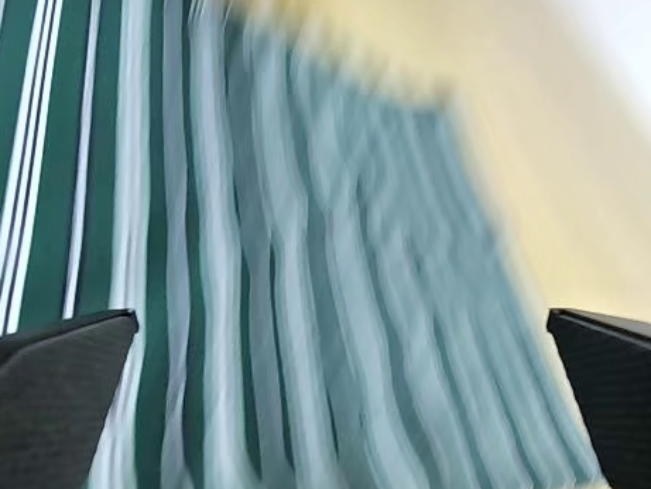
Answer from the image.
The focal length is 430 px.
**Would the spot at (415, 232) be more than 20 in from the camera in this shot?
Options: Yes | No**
No

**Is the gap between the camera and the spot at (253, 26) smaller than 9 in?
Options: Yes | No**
No

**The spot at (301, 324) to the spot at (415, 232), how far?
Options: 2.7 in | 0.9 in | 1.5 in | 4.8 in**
4.8 in

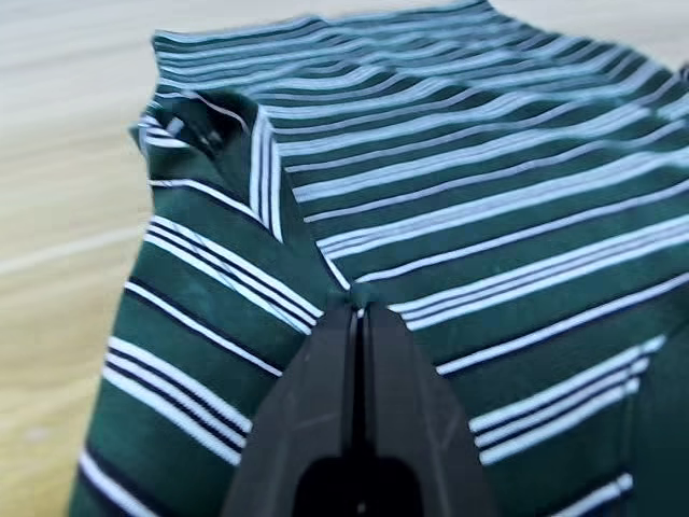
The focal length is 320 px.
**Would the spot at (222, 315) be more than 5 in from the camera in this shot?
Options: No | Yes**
No

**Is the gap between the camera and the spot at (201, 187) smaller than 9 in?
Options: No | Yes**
Yes

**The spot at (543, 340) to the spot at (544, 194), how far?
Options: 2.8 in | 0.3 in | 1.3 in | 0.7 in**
2.8 in

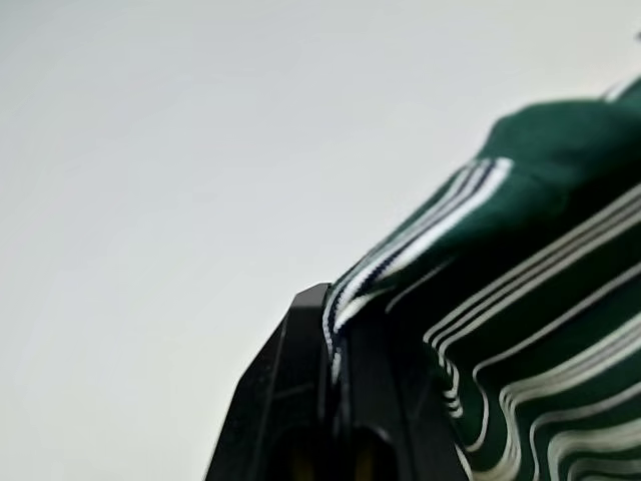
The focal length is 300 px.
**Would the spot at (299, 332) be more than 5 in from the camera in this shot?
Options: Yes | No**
No

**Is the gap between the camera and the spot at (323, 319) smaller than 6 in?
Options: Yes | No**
Yes

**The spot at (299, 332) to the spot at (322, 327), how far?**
0.2 in

